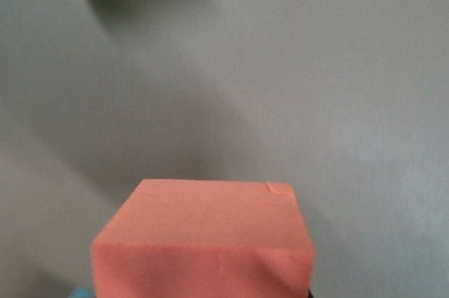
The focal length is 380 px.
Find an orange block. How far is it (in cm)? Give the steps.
Position in the image: (203, 264)
Edges: (94, 279), (310, 279)
Apparent size = 310 - 94 = 216 px
True size ~ 6.0 cm
Distance from the camera = focal length * true size / apparent size = 380 * 6.0 / 216 = 10.6 cm
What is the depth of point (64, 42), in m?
0.214
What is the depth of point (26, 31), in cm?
21.3
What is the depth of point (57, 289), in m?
0.247
